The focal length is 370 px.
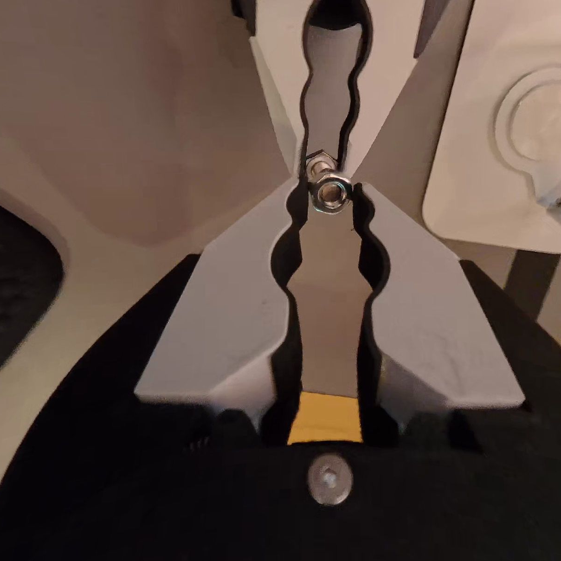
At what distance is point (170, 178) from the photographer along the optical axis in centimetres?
31.1

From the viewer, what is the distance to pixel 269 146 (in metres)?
0.297

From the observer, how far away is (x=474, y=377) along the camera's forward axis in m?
0.066

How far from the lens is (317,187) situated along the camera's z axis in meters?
0.140

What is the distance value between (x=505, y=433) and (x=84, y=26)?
1.113 feet

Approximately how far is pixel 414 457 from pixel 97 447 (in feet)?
0.154

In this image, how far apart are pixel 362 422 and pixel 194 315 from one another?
13.67 inches

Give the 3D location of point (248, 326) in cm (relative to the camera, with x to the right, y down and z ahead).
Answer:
(-0.6, 0.9, 8.0)

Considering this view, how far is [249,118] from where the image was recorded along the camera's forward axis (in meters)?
0.287

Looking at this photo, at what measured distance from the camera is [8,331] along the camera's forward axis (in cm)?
35.4

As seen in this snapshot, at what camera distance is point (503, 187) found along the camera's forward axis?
0.983 feet

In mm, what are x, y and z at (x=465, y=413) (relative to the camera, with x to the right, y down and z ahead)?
(31, 22, 62)

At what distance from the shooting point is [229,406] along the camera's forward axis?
7.0 centimetres

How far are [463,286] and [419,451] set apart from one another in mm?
42

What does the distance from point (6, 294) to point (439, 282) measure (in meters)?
0.358

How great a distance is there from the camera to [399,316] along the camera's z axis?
7.8 cm

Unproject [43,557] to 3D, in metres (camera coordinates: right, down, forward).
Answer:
(-0.026, 0.031, 0.052)
